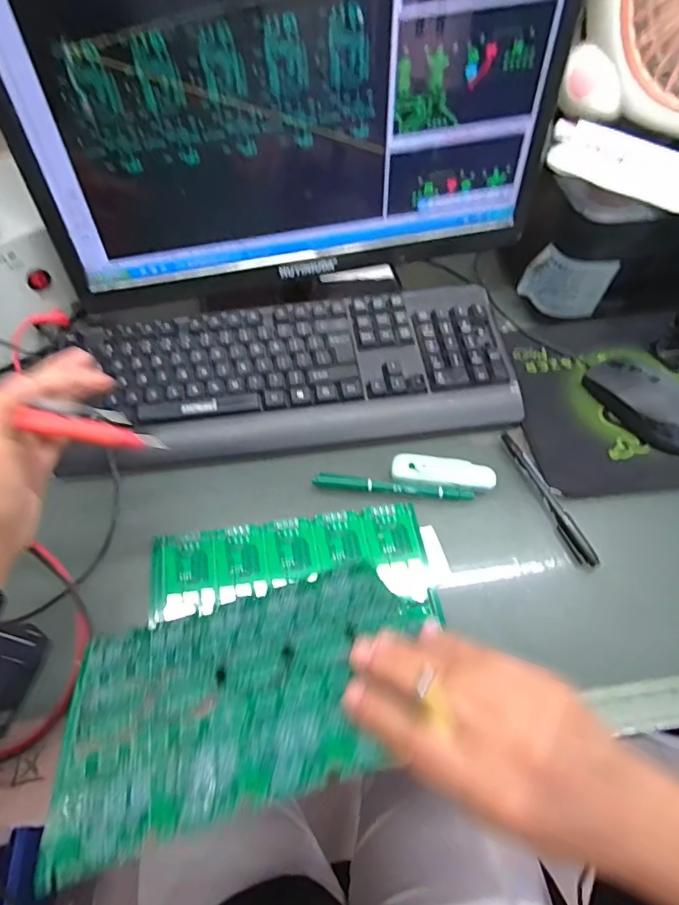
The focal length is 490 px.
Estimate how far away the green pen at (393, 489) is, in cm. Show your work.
Edges: (313, 480), (473, 496)
Real size across the view ≈ 14.1 cm
Size in pixels = √((473 - 313)² + (496 - 480)²) = 161 px
Distance = focal length × real size / size in pixels = 490 × 14.1 / 161 = 42.9 cm
